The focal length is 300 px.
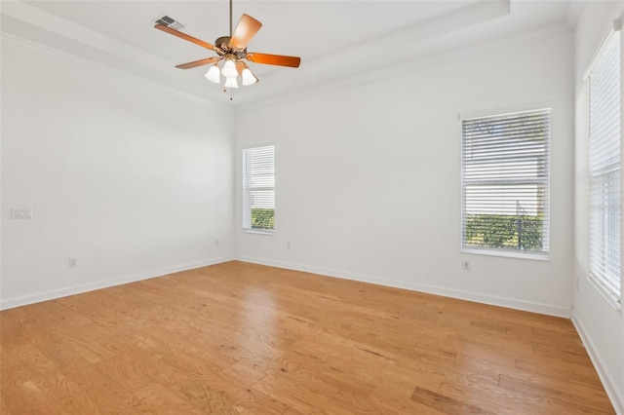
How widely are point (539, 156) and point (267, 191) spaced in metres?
4.06

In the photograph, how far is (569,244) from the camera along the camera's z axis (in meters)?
3.05

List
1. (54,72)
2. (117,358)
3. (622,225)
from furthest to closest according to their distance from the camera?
(54,72), (117,358), (622,225)

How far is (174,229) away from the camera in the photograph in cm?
500

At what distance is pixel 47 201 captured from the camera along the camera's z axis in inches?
142

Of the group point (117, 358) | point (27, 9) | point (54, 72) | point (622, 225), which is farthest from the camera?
point (54, 72)

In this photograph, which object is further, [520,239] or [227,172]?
[227,172]

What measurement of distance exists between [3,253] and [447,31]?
17.8 feet

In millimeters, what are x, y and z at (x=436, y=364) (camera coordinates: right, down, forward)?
(907, 1149, 2184)

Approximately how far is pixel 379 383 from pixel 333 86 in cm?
402

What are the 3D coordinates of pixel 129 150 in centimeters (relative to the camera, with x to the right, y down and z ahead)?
(-269, -84, 440)

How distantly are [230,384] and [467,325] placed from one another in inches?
87.1

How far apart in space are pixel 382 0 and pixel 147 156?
386cm

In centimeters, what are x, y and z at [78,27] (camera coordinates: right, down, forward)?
(-265, -204, 339)

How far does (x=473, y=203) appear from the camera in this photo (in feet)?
11.8

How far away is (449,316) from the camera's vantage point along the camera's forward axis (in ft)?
10.2

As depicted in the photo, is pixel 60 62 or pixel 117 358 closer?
pixel 117 358

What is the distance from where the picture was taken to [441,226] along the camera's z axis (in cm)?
376

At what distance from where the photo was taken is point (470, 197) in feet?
11.8

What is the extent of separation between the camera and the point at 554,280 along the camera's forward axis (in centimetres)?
311

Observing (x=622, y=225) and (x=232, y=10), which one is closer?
(x=622, y=225)

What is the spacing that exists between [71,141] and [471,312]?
519cm

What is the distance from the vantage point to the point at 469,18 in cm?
310
